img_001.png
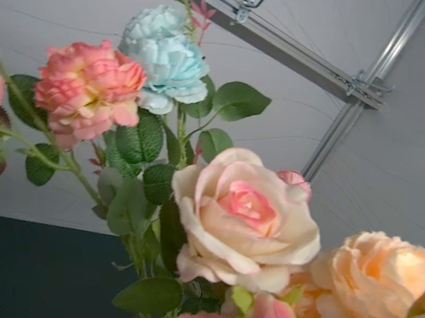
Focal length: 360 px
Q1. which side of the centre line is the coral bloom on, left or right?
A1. Left.

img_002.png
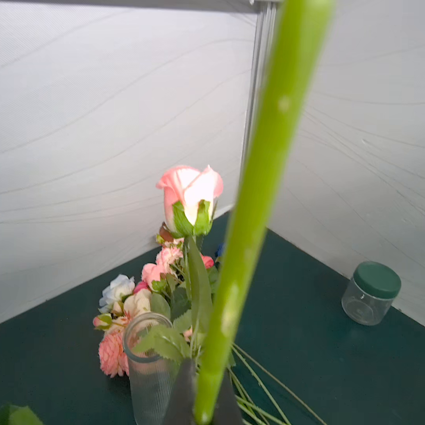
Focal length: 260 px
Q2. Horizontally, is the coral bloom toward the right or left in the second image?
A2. Left.

